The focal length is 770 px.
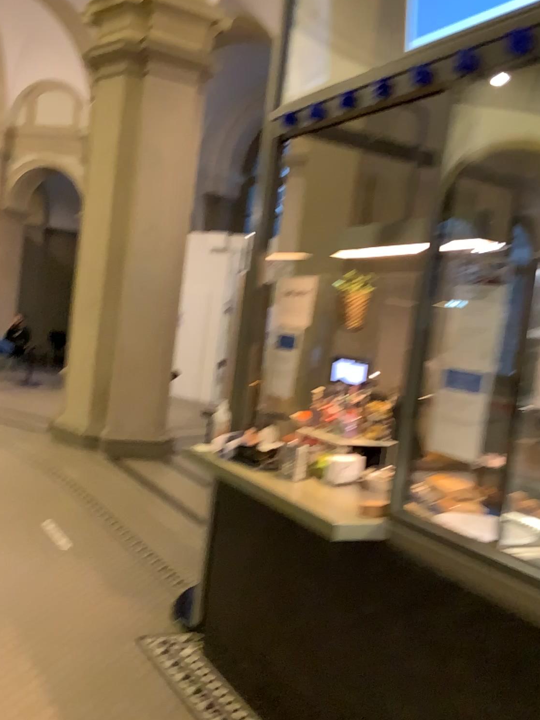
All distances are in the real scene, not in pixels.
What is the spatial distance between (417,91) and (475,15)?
72 centimetres

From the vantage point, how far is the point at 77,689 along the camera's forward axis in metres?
3.09

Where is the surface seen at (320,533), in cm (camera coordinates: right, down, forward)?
(16, 56, 250)

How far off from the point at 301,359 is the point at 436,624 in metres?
2.36

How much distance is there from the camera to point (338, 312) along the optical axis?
4395 mm

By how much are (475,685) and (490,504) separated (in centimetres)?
110

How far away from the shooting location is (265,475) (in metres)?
3.00

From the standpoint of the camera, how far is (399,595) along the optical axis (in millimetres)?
2388

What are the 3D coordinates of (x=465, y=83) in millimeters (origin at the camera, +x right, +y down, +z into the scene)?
(603, -854, 2437)

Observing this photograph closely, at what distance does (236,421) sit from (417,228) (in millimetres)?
1288

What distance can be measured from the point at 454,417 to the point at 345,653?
884mm

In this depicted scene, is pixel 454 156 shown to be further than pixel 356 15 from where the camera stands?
No

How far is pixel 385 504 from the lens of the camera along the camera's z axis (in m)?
2.69

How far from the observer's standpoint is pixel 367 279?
14.2 feet

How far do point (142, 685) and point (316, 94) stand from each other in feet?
8.27

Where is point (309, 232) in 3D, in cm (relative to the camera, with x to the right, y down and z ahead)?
(23, -74, 455)

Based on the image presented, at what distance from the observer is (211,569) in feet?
11.7

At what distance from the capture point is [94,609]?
3945mm

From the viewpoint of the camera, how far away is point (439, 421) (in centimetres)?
241
